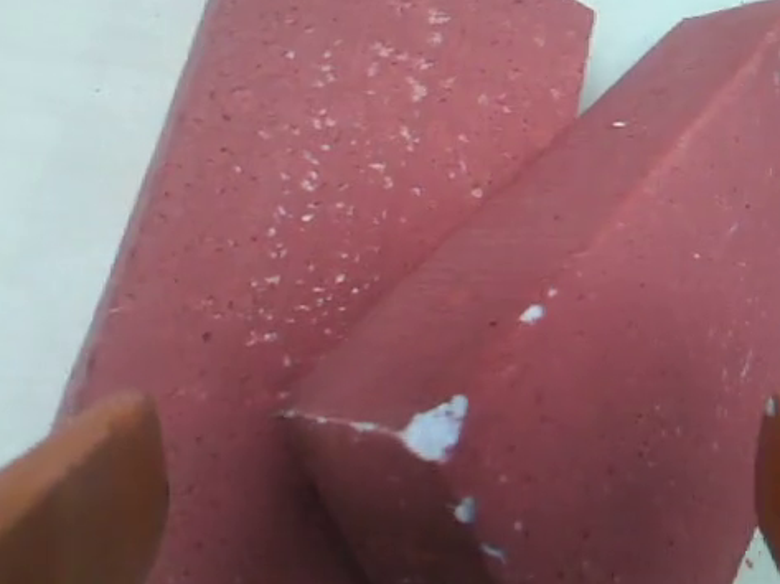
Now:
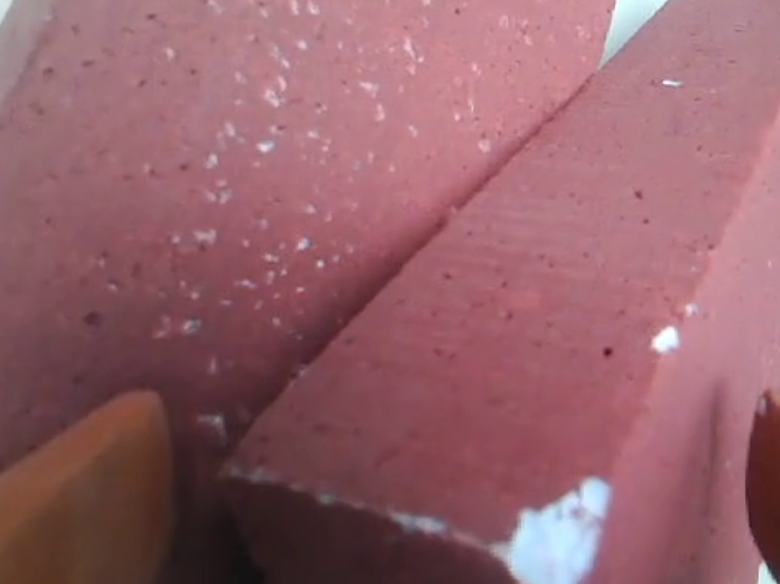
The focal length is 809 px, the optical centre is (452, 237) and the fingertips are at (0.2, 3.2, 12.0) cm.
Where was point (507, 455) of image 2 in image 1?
[418, 387]
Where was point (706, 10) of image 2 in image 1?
[672, 53]
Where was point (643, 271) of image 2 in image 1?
[535, 271]
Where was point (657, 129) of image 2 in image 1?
[593, 163]
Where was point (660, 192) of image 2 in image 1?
[572, 213]
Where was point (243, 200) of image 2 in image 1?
[295, 254]
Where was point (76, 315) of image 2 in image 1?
[198, 335]
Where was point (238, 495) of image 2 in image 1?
[284, 427]
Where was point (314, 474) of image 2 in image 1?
[317, 408]
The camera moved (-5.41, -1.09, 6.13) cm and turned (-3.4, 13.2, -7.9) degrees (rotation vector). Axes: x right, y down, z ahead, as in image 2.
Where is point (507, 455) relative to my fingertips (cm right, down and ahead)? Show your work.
Same point in image 1: (418, 387)
Lens distortion: small
With the camera's turn undone = (418, 387) rotated by (3.4, -13.2, 7.9) degrees = (210, 323)
Disparity in x = 210 − 507 = -297 px
Pixels from centre = 210 − 452 = -242 px
Depth = (focal length × move right − pixels from centre × move ahead) / disparity = (809 × (-5.41) − (-242) × 6.13) / (-297) = (-4376.69 − (-1483.46)) / (-297) = -2893.23 / (-297) = 9.7 cm
Right of the camera = (x − centre x) × depth / focal length = (507 − 452) × 9.7 / 809 = 0.7 cm
Down from the camera = (y − centre y) × depth / focal length = (455 − 237) × 9.7 / 809 = 2.6 cm
From the fingertips = (right, down, depth) − fingertips = (0.7, 2.6, 9.7) − (0.2, 3.2, 12.0) = (0.5, -0.6, -2.3) cm
Would closing now pinch that exact spot? maybe
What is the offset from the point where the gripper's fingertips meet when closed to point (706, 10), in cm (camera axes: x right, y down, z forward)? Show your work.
Same point in image 1: (672, 53)
Lens distortion: small
With the camera's turn undone = (672, 53) rotated by (3.4, -13.2, 7.9) degrees = (508, 29)
Disparity in x = 508 − 706 = -198 px
Pixels from centre = 508 − 452 = 56 px
Depth = (focal length × move right − pixels from centre × move ahead) / disparity = (809 × (-5.41) − 56 × 6.13) / (-198) = (-4376.69 − 343.28) / (-198) = -4719.97 / (-198) = 23.8 cm
Right of the camera = (x − centre x) × depth / focal length = (706 − 452) × 23.8 / 809 = 7.5 cm
Down from the camera = (y − centre y) × depth / focal length = (10 − 237) × 23.8 / 809 = -6.7 cm
From the fingertips = (right, down, depth) − fingertips = (7.5, -6.7, 23.8) − (0.2, 3.2, 12.0) = (7.3, -9.9, 11.8) cm
Would closing now pinch that exact spot? no
